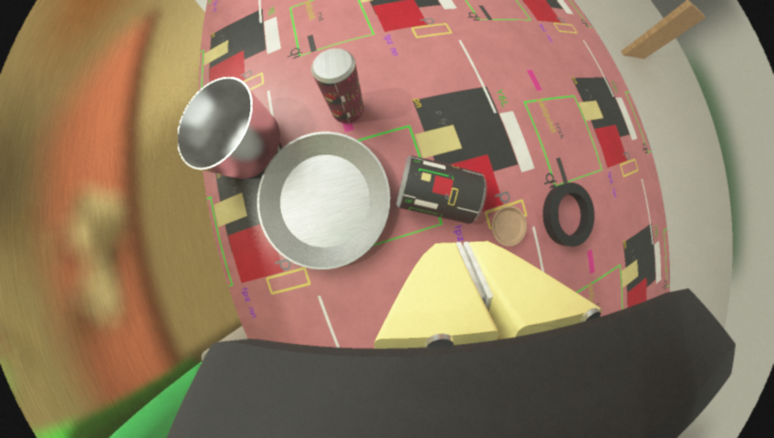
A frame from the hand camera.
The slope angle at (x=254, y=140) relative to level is 87 deg.
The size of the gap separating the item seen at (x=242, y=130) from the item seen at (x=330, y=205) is 1.2 cm.
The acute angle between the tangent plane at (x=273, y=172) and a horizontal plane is 41 deg.
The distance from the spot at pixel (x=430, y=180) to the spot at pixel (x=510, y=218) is 16.8 cm.
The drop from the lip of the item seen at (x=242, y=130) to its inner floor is 10.8 cm.
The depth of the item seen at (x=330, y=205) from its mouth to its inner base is 2.3 cm.
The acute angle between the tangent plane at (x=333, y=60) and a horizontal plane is 0 deg.
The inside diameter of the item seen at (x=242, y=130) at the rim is 13.5 cm.
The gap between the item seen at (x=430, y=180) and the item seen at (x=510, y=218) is 4.1 cm.
